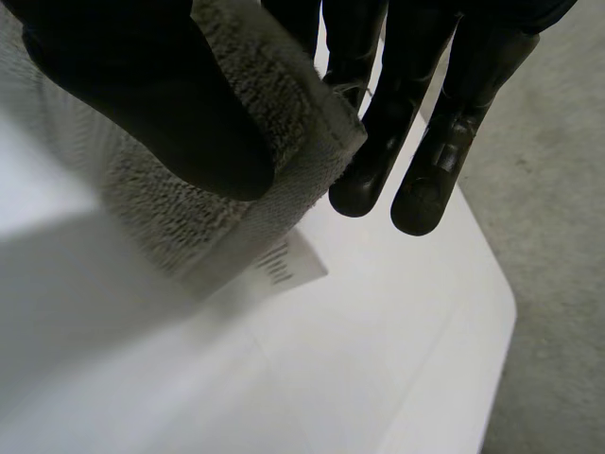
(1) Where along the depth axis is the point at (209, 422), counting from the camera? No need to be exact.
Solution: The point at (209, 422) sits about 0.22 m away.
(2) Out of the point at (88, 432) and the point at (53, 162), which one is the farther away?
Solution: That's the point at (53, 162).
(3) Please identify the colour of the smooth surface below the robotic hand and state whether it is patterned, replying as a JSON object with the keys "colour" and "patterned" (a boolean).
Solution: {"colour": "white", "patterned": false}
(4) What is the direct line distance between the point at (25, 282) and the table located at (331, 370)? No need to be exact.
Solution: 0.22 m
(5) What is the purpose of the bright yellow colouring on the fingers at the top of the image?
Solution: The fingers are black, not yellow.
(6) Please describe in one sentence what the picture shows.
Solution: A black robotic hand is at a grey, textured cloth with a white label, above a smooth white table, with a grey floor visible to the right.
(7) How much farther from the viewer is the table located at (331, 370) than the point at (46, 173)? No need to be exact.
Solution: 0.09 m farther.
